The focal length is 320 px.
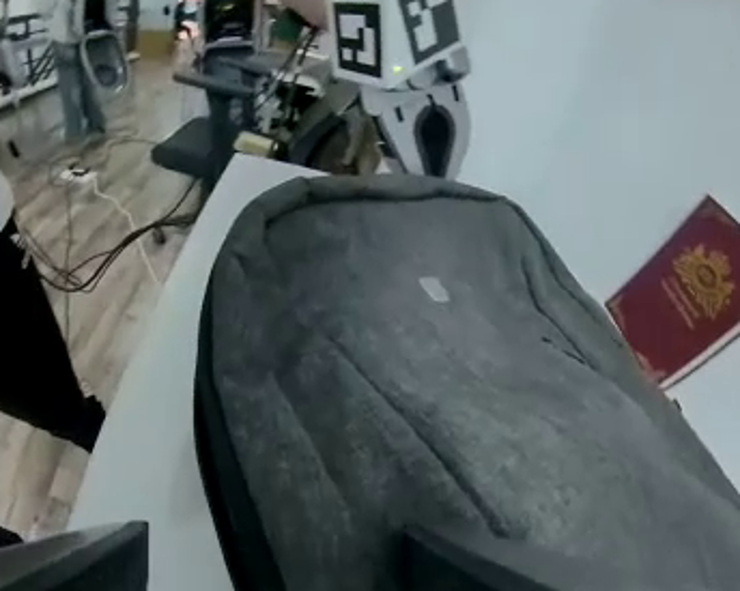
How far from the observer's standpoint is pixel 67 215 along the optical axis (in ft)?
4.051

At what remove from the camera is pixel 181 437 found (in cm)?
11.6

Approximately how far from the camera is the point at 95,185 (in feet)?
4.755

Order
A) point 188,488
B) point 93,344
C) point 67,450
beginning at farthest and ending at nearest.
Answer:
point 93,344 → point 67,450 → point 188,488

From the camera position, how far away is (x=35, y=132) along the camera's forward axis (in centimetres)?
164.5

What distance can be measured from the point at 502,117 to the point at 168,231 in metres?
1.369

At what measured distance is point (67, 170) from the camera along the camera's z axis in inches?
58.13

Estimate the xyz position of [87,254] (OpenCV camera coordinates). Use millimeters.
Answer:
(-1231, -251, 1117)

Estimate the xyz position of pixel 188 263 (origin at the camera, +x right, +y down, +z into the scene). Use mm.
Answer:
(-117, -26, 194)

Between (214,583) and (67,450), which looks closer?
(214,583)

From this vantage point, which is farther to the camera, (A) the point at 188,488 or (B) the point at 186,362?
(B) the point at 186,362

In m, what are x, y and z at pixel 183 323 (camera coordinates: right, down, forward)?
(-0.101, 0.013, 0.159)

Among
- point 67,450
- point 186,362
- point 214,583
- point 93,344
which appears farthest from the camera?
point 93,344

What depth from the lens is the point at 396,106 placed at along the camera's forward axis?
0.259 m

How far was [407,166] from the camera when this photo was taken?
0.952 ft

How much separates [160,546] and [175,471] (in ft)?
0.106

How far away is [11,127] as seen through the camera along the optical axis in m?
1.533

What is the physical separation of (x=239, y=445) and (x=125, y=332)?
1.189 m

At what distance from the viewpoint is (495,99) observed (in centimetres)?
81.4

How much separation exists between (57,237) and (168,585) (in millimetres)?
1814

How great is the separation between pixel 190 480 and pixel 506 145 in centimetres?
100.8

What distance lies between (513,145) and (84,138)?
270.2 cm
